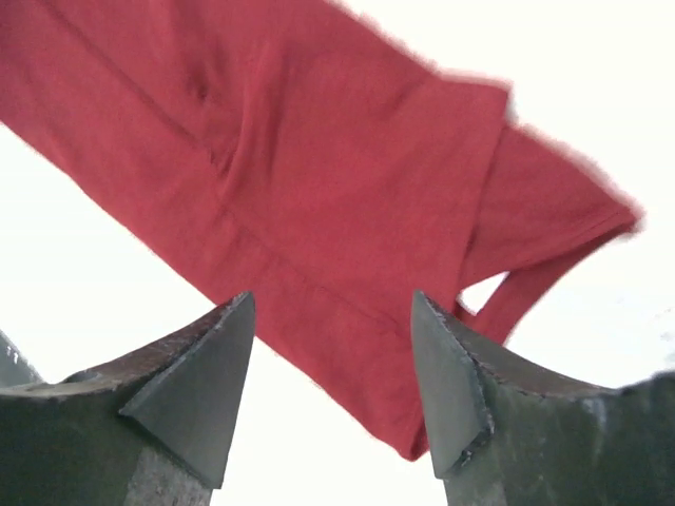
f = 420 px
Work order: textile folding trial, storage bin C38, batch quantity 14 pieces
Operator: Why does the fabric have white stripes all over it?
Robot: It doesn't have white stripes; the fabric is plain red.
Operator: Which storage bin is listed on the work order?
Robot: Bin C38
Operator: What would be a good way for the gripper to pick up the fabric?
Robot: Pinch a raised fold or edge gently between the fingers and lift slowly so it doesn't snag or slip.
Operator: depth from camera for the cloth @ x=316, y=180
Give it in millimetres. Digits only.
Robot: 282
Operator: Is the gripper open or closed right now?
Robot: It's open.
